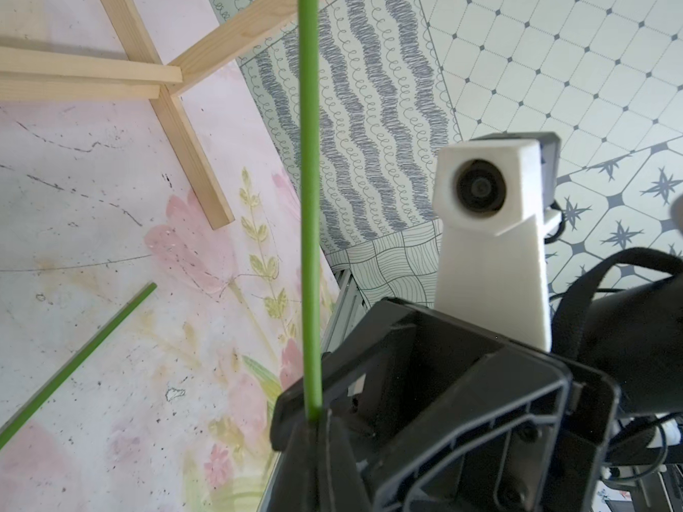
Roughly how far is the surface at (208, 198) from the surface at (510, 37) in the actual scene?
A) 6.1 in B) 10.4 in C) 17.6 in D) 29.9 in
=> C)
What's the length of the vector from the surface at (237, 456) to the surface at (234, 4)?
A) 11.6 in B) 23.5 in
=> B)
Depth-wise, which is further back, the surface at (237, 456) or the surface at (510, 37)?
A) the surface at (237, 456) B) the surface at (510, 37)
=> B)
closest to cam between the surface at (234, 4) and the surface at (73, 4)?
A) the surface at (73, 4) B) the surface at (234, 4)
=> A)
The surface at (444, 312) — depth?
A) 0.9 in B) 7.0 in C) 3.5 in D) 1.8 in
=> B)
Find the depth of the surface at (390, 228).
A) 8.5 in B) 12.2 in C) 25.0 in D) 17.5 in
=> C)
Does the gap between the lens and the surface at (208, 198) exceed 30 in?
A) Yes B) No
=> B)
